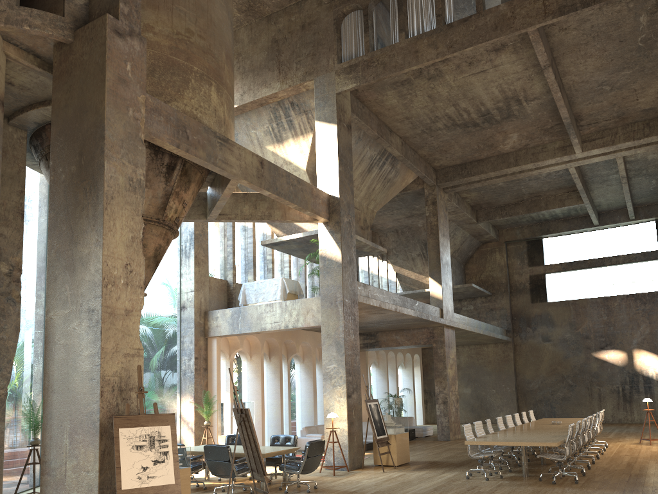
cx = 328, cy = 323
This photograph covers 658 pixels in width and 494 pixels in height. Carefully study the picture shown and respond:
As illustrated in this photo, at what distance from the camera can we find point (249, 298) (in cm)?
1557

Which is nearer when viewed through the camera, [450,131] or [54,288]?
[54,288]

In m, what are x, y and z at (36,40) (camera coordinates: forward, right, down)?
(7.44, -3.85, -3.73)

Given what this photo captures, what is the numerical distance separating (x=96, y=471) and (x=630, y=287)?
5275 centimetres

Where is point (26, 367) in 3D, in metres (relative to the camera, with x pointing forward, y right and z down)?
(41.89, -22.48, 3.27)

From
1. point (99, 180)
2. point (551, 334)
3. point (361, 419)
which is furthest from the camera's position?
point (551, 334)

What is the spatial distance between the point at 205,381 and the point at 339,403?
4.47 metres

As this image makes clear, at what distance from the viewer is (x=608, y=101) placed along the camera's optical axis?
15398 millimetres

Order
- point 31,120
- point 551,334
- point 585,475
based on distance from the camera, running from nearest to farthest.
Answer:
point 31,120, point 585,475, point 551,334

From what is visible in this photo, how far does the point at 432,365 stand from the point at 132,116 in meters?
23.5

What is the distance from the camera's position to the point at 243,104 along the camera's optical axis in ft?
49.1

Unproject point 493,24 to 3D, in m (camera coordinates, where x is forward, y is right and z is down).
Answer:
(11.60, 3.37, -6.14)

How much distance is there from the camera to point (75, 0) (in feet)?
24.3

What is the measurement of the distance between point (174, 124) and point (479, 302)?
21368mm

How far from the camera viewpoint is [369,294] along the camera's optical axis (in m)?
14.6

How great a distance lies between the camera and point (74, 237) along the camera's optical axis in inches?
273

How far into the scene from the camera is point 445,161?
19.1 meters

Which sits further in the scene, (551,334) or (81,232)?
(551,334)

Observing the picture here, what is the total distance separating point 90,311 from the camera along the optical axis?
6.66 metres

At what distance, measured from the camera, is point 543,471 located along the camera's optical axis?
11414 mm

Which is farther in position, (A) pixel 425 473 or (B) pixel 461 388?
(B) pixel 461 388

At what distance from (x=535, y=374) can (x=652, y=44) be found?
53.8 ft

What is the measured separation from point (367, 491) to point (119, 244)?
5.85m
